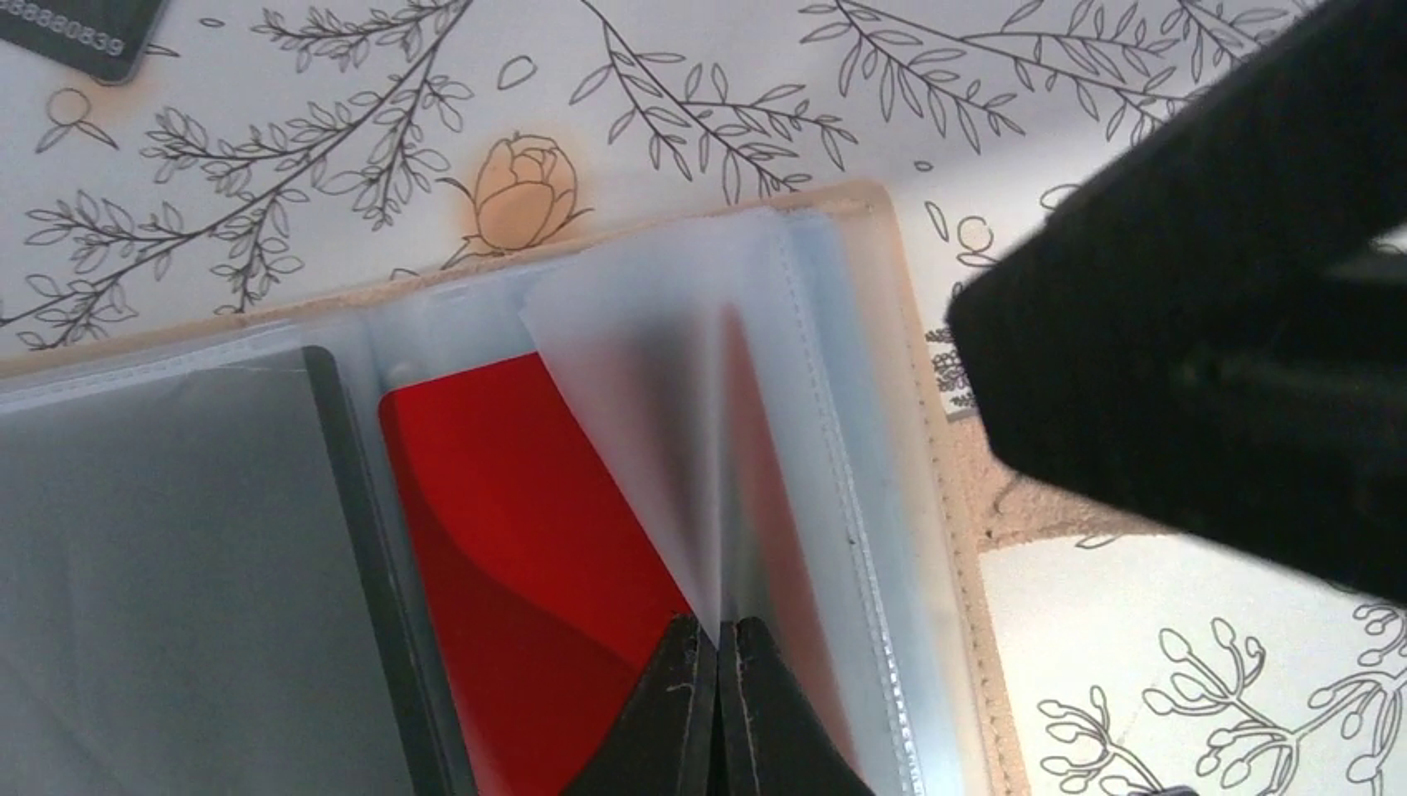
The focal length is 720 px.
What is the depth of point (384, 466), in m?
0.11
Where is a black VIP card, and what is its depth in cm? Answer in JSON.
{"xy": [80, 42], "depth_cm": 11.1}
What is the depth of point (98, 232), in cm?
11.0
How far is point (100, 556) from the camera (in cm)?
10.1
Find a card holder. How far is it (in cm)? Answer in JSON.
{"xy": [730, 319], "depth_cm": 11.2}
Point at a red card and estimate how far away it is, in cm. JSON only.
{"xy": [555, 596], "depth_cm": 10.5}
